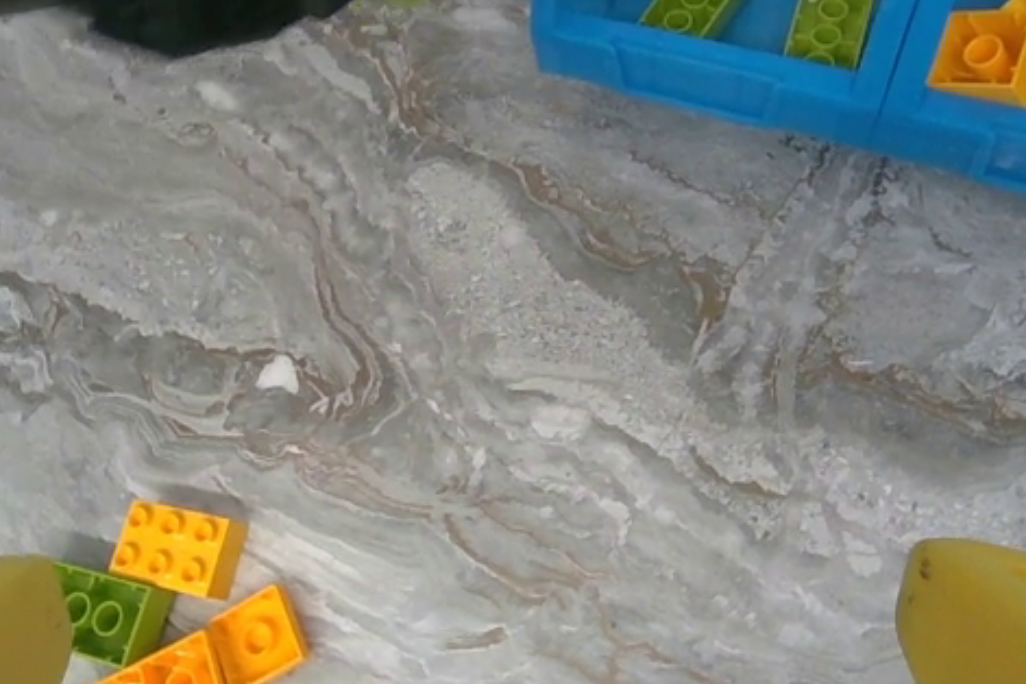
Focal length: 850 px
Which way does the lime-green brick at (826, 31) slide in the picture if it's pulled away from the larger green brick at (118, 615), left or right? Right
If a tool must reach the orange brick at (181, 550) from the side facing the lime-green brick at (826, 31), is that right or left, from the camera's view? Right
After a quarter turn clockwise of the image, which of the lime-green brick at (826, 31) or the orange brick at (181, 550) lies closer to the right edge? The lime-green brick
